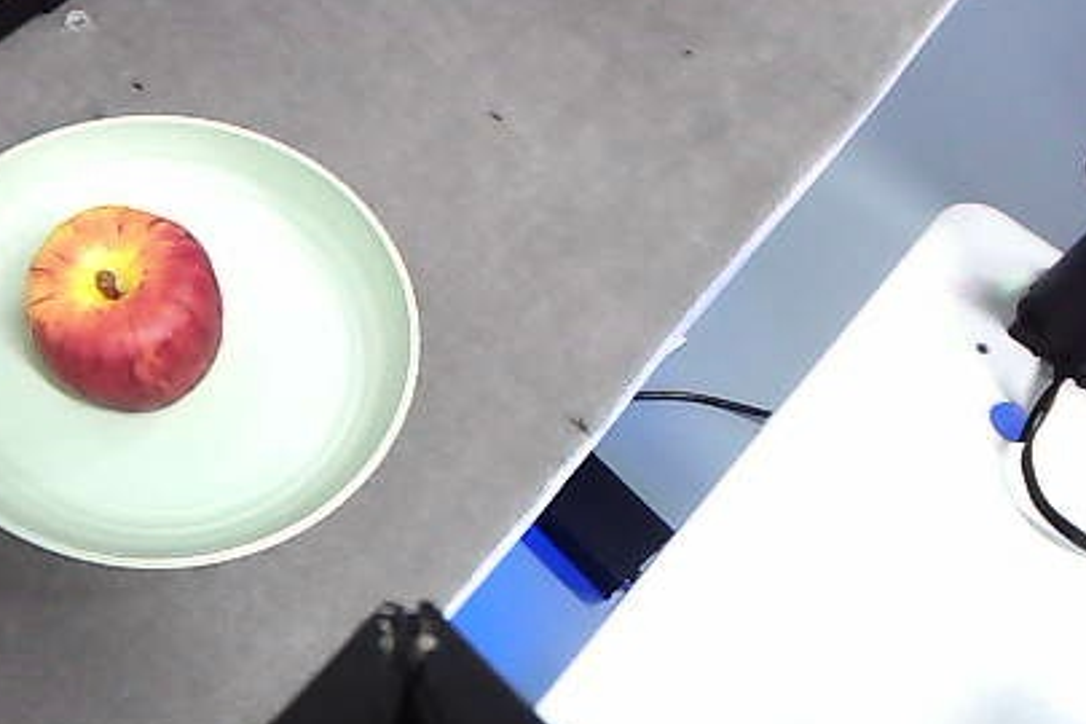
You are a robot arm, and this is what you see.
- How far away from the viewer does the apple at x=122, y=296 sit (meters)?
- I'd estimate 0.428 meters.
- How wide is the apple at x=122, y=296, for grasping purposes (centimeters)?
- It measures about 7.4 centimeters.
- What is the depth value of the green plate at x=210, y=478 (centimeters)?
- The green plate at x=210, y=478 sits about 46.4 centimeters away.
